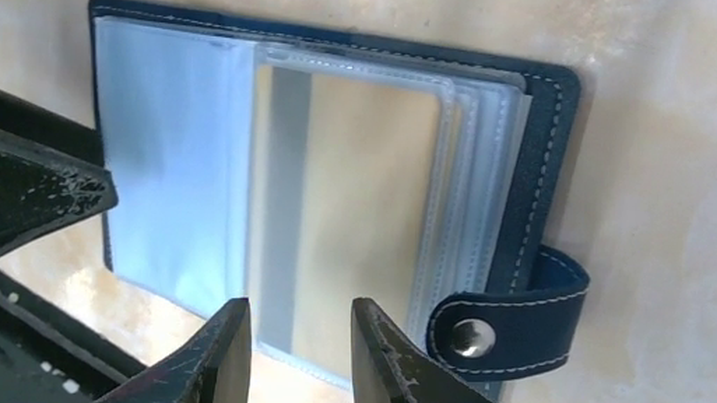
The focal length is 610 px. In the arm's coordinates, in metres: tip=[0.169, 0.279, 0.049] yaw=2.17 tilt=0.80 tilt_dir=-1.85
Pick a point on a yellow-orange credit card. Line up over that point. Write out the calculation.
Yellow-orange credit card: pixel (365, 216)
Where the gripper would land: (352, 277)
Error right in the image ≈ 0.004 m
Error up in the image ≈ 0.018 m
Image right, in the arm's axes = (cos(yaw), sin(yaw)) = (cos(2.17), sin(2.17)) = (-0.564, 0.826)
Image up, in the arm's axes = (-sin(yaw), cos(yaw)) = (-0.826, -0.564)
Move = error right × image right + error up × image up = 0.004 × (-0.564, 0.826) + 0.018 × (-0.826, -0.564) = (-0.017, -0.007) m
Target = tip + move = (0.169, 0.279) + (-0.017, -0.007) = (0.152, 0.272) m
Length of the move = √((-0.017)² + (-0.007)²) = 0.018 m
Lined up to begin with (within 0.02 m)? 0.018 < 0.02, so yes
